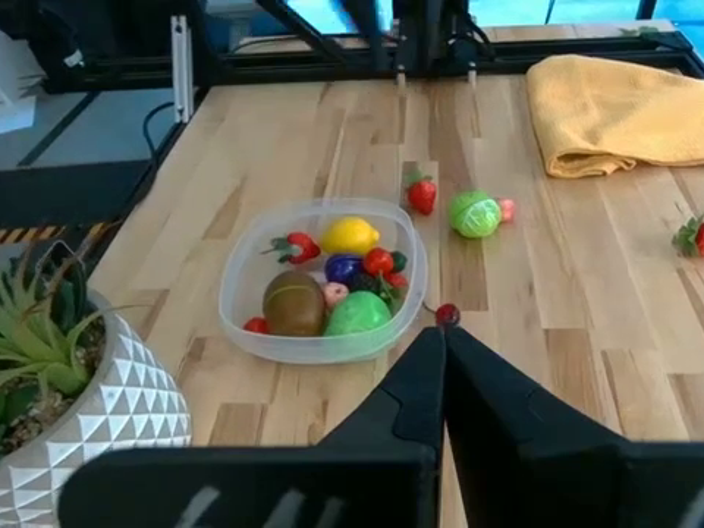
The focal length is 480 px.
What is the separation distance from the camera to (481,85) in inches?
26.84

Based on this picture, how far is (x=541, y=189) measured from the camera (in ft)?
1.667

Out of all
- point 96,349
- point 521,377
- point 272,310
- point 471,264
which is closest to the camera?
point 521,377

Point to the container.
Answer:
(323, 279)

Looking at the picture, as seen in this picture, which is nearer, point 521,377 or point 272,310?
point 521,377

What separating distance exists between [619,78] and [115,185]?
645 millimetres

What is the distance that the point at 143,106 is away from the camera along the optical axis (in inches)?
30.44

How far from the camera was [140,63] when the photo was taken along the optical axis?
32.45 inches

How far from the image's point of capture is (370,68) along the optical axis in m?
0.725

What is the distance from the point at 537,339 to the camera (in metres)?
0.383

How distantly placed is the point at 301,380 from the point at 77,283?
173mm

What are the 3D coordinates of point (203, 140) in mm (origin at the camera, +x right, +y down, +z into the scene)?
(-199, -168, 667)

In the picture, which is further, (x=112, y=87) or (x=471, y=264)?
(x=112, y=87)

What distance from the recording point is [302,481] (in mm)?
36

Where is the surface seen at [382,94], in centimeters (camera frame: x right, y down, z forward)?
(4.6, -24.9, 69.8)

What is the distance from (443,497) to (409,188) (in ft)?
1.004

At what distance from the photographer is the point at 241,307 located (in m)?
0.453

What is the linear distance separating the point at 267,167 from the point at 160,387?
13.30 inches
